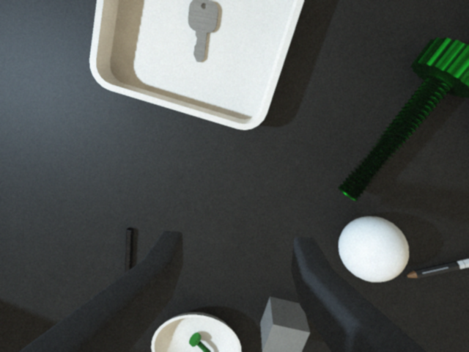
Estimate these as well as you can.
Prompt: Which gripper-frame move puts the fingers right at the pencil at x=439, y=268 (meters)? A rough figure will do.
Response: It needs 0.20 metres to the right, 0.10 metres down and 0.14 metres forward.

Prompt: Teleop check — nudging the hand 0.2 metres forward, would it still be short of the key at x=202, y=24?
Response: No.

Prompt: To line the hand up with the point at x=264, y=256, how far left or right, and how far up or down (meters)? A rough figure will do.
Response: That's 0.03 metres to the right and 0.10 metres down.

